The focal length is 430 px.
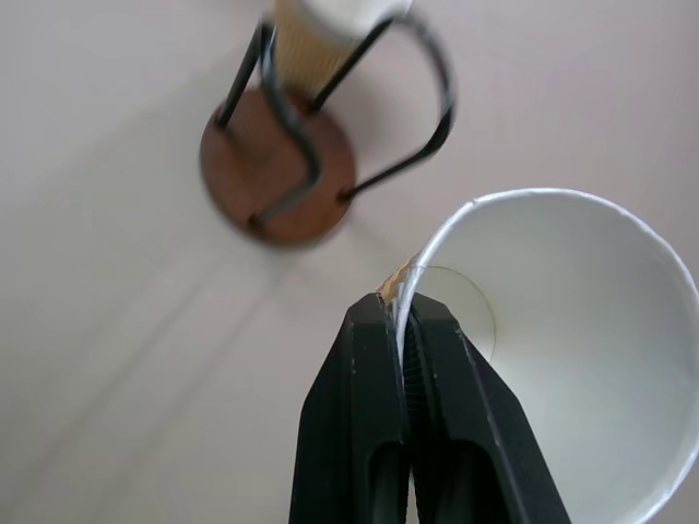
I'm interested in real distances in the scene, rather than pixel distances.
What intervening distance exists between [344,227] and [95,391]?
18.7cm

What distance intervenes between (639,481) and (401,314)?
0.07 meters

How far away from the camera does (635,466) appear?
9.6 cm

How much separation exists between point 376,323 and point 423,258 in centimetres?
2.0

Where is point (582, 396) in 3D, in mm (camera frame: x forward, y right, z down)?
(121, 68, 38)

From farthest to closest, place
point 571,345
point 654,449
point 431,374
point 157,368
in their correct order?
point 157,368, point 571,345, point 654,449, point 431,374

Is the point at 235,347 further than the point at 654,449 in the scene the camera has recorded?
Yes

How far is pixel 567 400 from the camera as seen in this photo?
0.410 feet

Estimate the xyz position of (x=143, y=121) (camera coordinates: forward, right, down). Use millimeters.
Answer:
(265, -124, -87)

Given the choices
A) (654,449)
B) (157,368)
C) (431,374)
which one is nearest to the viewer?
(431,374)

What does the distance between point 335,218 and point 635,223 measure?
22.0 centimetres

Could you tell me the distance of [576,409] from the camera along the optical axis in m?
0.12

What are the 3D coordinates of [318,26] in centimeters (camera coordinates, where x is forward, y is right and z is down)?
(22.9, -1.4, -12.5)

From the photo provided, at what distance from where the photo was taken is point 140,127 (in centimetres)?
26.4

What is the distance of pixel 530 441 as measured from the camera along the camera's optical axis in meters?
0.06

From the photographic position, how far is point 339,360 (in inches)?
2.77

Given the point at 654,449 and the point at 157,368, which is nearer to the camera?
the point at 654,449

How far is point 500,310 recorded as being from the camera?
146 mm

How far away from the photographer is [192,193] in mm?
274

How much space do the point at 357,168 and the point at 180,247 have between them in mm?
138

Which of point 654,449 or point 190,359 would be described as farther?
point 190,359

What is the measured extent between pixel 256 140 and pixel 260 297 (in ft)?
0.34

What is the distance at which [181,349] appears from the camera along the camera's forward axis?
264mm
